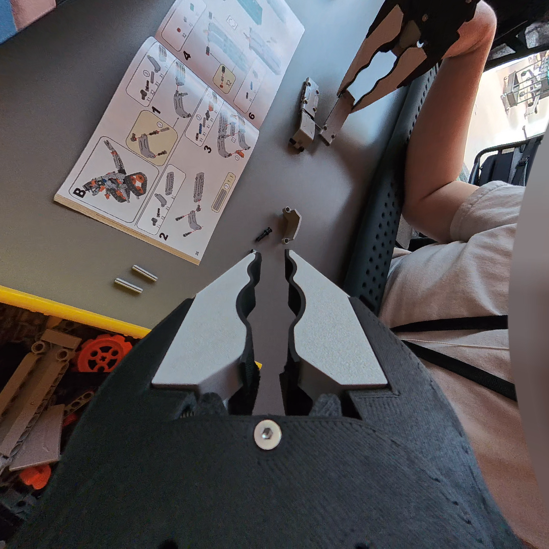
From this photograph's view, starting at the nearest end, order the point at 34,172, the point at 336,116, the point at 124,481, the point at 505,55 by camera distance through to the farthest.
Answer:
1. the point at 124,481
2. the point at 34,172
3. the point at 336,116
4. the point at 505,55

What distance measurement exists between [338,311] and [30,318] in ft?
0.733

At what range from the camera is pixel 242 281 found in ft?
0.344

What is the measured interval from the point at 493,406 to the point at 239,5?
20.80 inches

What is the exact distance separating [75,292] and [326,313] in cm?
21.2

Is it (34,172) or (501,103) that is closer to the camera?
(34,172)

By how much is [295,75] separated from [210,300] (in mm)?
363

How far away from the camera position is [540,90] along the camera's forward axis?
3.136 metres

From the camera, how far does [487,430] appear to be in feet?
0.785

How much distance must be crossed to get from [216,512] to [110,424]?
0.111 feet

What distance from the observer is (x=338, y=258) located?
369 mm

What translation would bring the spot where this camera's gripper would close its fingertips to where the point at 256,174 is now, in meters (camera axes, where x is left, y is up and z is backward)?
(0.021, 0.109, -0.132)

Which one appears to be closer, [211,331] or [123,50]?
[211,331]

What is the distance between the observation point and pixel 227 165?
0.827 ft

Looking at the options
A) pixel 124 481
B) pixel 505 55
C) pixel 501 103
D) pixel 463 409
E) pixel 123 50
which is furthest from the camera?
pixel 501 103

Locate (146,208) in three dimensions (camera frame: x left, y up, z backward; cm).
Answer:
(12.1, 6.3, -21.8)

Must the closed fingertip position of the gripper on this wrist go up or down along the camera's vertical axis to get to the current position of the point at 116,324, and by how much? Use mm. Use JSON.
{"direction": "down", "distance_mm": 41}

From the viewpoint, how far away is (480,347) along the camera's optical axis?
26.9 cm

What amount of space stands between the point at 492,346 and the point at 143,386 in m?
0.351

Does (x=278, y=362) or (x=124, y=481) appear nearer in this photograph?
(x=124, y=481)

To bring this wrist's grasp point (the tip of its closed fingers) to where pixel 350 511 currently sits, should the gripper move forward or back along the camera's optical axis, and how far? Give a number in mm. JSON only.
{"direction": "back", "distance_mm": 113}

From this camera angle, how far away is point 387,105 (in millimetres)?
439

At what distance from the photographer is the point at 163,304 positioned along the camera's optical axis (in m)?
0.229

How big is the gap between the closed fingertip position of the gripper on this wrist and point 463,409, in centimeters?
28.9

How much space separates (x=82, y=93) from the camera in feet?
0.626

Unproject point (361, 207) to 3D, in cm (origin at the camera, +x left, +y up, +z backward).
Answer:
(-15.1, 11.7, -40.1)

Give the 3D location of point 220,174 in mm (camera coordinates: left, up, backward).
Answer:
(58, 108, -250)
